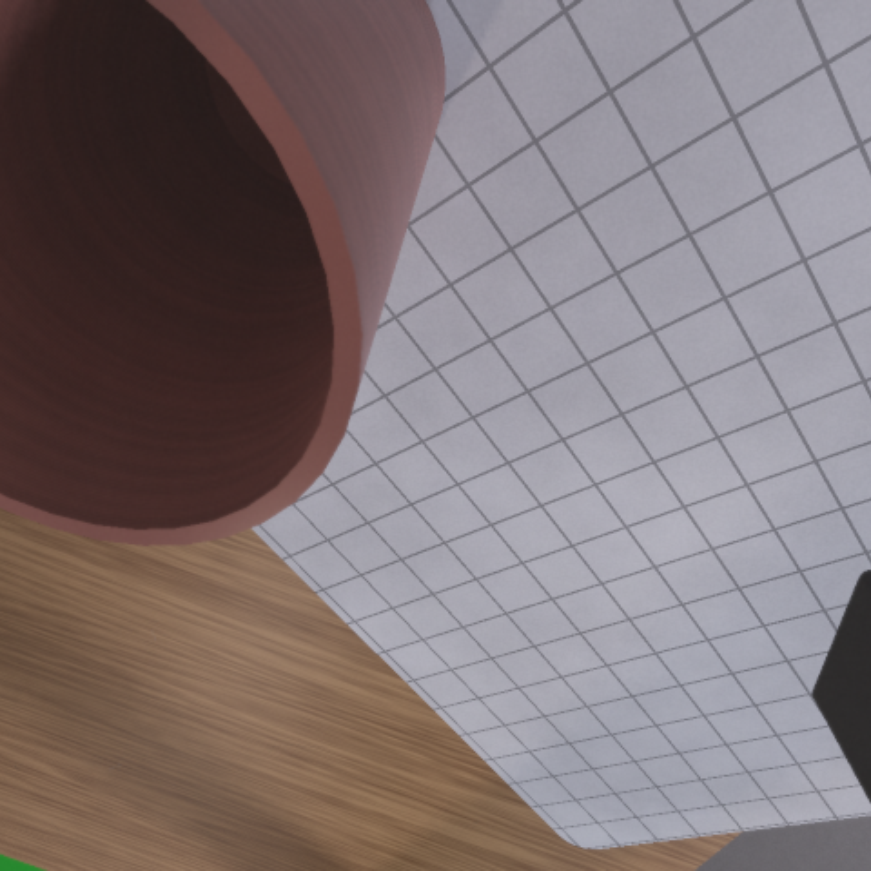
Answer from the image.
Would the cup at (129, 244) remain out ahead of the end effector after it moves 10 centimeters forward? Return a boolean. false
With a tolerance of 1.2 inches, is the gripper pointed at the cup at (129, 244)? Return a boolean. false
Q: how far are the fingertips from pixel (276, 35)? I estimate 6.8 centimeters.
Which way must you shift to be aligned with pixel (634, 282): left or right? From what I can see, right.
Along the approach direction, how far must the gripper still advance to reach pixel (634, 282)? 9.8 centimeters forward.
